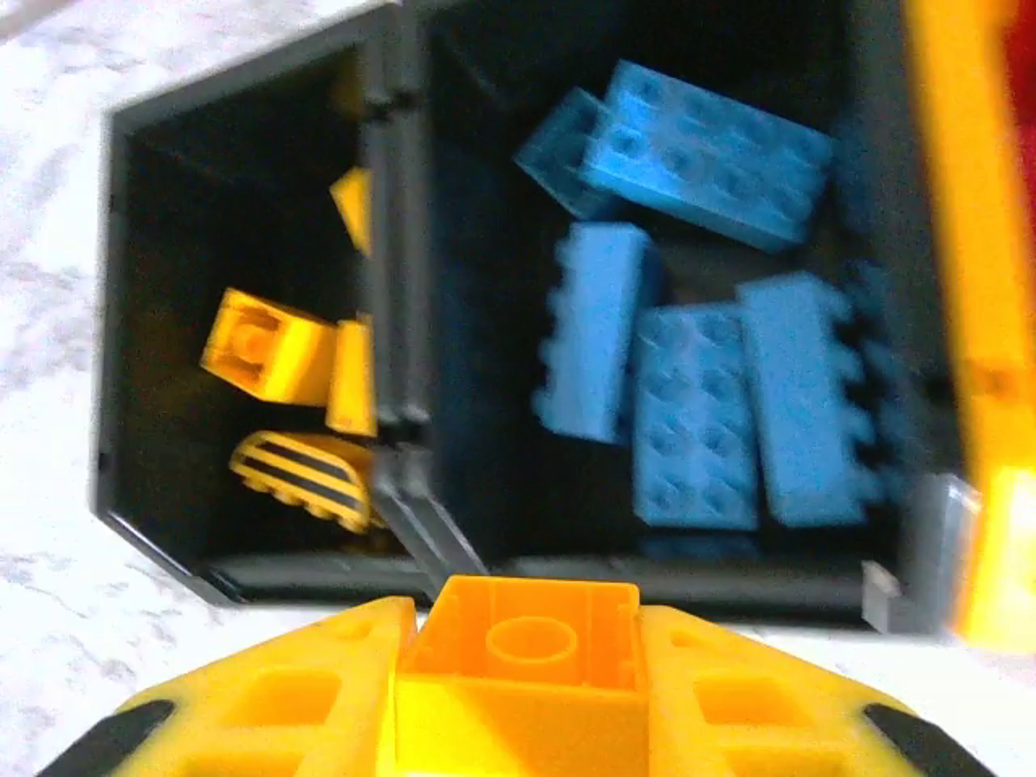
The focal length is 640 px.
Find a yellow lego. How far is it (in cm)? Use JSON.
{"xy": [267, 348], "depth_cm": 23.4}
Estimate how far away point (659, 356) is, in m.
0.191
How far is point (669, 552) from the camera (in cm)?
17.1
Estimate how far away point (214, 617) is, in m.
0.285
